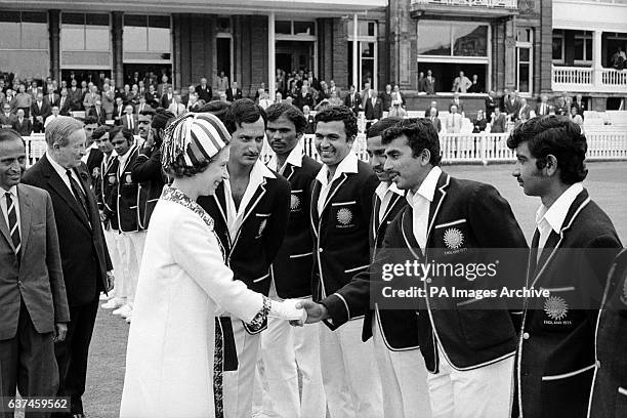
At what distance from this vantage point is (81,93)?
29125 mm

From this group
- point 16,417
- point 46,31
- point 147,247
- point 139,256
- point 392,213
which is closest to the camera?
point 147,247

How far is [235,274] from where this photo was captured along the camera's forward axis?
5.08 metres

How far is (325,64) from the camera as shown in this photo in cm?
3862

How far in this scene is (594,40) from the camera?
47.8 metres

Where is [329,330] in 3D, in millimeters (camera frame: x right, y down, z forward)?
(102, 779, 5570)

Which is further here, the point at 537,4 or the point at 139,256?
the point at 537,4

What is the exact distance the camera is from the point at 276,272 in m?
5.85

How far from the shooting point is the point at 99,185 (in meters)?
11.0

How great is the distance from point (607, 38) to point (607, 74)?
2.87 m

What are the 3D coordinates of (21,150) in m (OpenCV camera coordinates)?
(-1.69, -0.34, 5.01)

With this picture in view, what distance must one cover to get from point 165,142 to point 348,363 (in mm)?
2367

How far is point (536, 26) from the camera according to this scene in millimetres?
44094

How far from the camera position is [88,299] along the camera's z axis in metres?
5.87

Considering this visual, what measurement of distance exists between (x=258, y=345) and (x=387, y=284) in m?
1.00

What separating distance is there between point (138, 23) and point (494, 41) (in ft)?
57.6

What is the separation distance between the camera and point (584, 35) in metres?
48.2

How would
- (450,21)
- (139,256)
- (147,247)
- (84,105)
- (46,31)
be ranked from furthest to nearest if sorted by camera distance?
(450,21) > (46,31) > (84,105) > (139,256) > (147,247)

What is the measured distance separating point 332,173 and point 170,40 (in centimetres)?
3211

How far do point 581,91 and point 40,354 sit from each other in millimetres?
44844

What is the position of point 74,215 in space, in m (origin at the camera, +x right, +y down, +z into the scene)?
(-1.62, 0.04, 5.86)

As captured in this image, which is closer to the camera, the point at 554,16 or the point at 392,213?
the point at 392,213

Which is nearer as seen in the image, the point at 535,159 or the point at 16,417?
the point at 535,159
